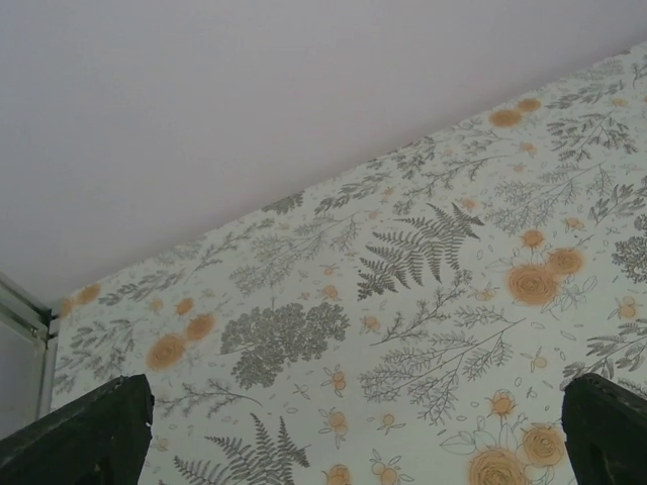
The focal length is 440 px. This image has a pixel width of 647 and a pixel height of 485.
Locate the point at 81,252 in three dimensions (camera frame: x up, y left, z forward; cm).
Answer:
(-1.1, 28.9, 53.7)

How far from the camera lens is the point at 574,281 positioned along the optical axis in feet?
1.255

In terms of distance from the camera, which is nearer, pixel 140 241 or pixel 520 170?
pixel 520 170

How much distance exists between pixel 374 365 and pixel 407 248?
0.135 meters

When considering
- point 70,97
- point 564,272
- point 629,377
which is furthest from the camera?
point 70,97

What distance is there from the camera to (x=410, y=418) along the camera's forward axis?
0.344 meters

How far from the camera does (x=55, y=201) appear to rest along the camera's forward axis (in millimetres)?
487

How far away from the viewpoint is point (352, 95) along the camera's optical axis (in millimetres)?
515

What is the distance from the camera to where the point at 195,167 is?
1.682 ft

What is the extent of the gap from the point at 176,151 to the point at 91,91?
0.098 meters

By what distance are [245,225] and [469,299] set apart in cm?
28.8

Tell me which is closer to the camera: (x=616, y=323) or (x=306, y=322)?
(x=616, y=323)

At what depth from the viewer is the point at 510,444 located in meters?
0.312

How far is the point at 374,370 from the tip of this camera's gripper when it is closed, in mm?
297

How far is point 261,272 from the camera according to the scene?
49.3 centimetres

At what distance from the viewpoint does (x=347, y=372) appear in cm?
38.5

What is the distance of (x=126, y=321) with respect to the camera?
1.626ft

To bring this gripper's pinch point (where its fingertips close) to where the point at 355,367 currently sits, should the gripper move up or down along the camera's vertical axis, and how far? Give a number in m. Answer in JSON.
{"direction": "down", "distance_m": 0.076}

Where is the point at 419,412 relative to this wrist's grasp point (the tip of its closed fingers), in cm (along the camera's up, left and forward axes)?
(-10.2, -6.9, 25.0)

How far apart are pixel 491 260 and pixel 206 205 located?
34.2 cm

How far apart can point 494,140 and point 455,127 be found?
0.198ft

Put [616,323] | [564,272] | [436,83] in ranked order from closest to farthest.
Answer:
[616,323]
[564,272]
[436,83]

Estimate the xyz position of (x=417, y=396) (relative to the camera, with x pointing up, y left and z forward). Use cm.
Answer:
(-12.6, -7.7, 35.4)

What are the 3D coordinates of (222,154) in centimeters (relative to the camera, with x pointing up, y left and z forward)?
(10.2, 11.6, 51.2)

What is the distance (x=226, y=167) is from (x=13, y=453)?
483 millimetres

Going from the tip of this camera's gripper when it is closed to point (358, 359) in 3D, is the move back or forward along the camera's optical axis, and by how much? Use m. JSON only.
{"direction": "forward", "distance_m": 0.296}
